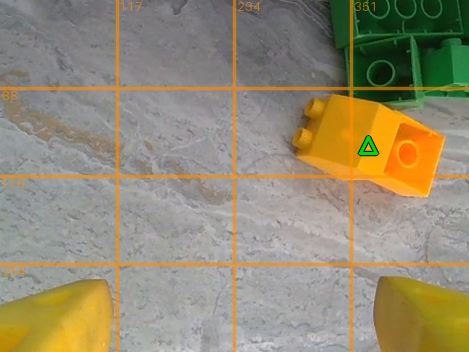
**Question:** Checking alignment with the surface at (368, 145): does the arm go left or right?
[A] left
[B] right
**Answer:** [B]

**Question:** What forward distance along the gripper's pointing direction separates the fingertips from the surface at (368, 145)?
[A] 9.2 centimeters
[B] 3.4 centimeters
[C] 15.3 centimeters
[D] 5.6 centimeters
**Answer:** [A]

